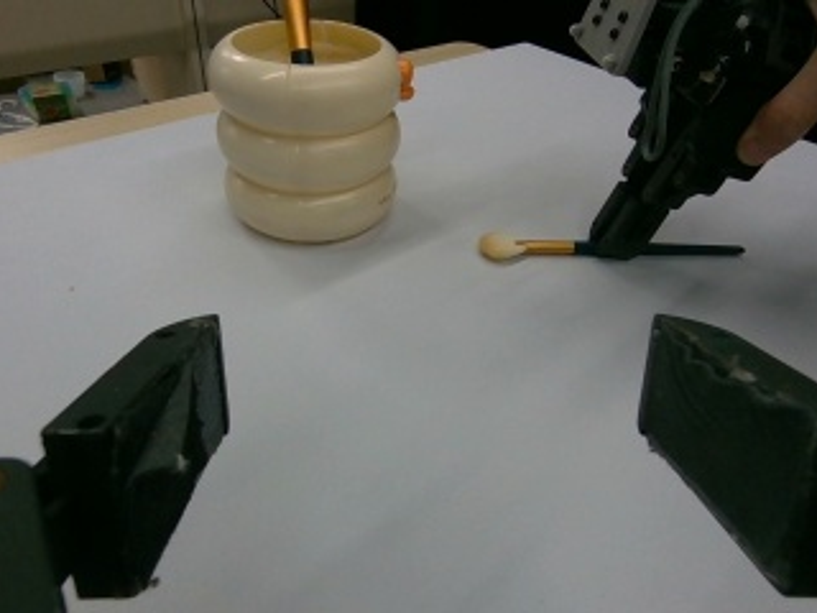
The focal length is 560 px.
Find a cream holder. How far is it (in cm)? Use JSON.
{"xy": [310, 134], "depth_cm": 27.3}
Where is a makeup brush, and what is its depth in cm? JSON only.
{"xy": [501, 249], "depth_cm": 32.0}
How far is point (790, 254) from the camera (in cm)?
34.6
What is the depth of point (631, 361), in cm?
26.7
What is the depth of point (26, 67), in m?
1.40
